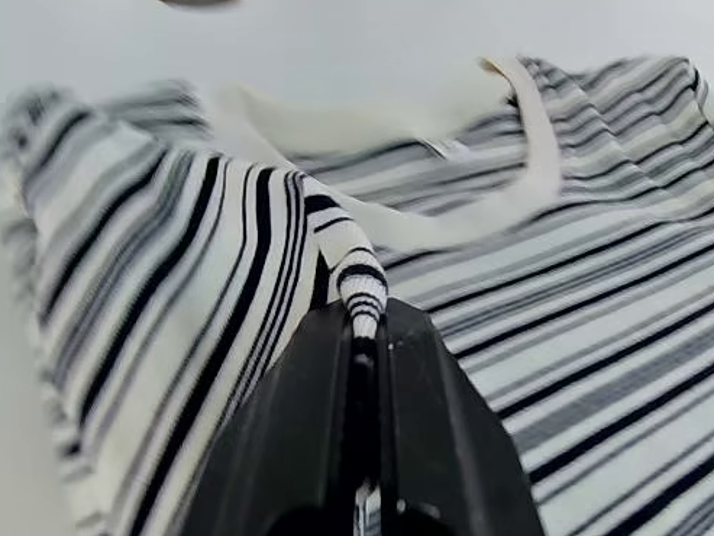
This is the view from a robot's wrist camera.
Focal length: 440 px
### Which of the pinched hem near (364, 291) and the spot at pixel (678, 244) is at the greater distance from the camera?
the spot at pixel (678, 244)

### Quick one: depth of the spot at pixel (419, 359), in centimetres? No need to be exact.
around 7 cm

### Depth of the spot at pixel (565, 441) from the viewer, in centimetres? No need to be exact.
around 12 cm

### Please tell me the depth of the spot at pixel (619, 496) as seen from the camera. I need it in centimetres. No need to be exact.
around 11 cm

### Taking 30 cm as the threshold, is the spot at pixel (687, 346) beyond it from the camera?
no

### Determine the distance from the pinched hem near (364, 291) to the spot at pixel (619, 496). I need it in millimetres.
around 92 mm

